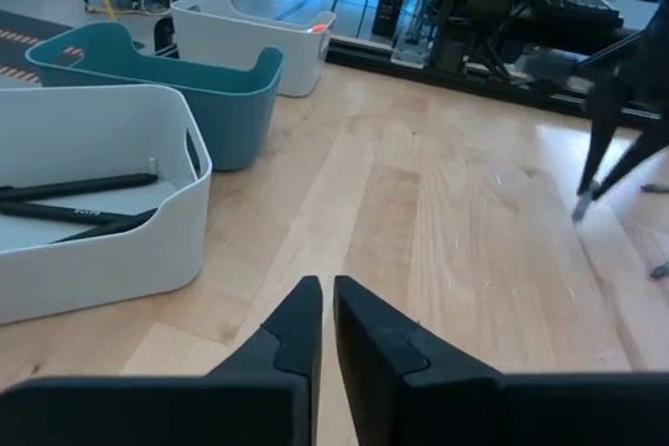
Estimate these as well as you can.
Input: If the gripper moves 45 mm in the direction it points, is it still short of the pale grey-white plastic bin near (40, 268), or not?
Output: Yes.
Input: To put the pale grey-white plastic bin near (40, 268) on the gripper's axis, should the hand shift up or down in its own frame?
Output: Down.
